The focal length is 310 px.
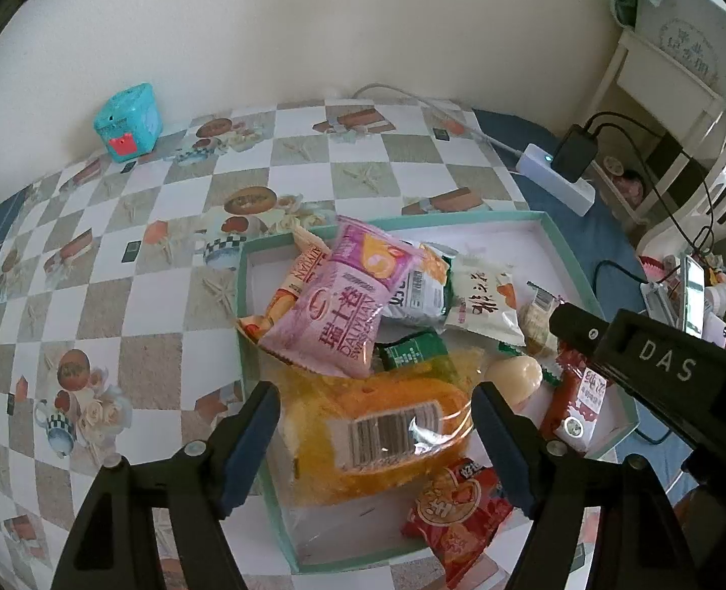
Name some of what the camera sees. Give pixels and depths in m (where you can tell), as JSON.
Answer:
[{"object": "teal cube toy", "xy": [127, 122]}, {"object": "barcode", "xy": [385, 432]}, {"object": "pink packet", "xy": [339, 306], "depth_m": 0.164}]

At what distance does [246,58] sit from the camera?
304 millimetres

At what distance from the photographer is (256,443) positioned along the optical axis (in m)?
0.085

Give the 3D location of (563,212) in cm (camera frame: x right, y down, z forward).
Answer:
(25.3, -10.7, 32.3)

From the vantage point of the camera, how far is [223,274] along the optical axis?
24.0cm

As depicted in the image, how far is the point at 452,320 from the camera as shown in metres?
0.207

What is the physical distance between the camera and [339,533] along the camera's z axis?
0.155 metres

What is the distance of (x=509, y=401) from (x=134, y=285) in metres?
0.322

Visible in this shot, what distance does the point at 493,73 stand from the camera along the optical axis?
14.38 inches

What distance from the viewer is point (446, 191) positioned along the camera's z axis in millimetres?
306

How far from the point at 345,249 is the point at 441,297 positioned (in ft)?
0.258

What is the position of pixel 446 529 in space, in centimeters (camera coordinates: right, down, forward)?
(4.0, 11.3, 11.4)

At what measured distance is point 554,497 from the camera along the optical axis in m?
0.051

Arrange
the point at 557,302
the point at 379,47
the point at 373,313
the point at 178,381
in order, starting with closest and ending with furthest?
1. the point at 373,313
2. the point at 178,381
3. the point at 557,302
4. the point at 379,47

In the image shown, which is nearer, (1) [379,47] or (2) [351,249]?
(2) [351,249]

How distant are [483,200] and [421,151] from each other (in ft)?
0.324

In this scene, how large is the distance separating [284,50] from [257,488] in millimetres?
475

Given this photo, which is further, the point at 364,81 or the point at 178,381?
the point at 364,81
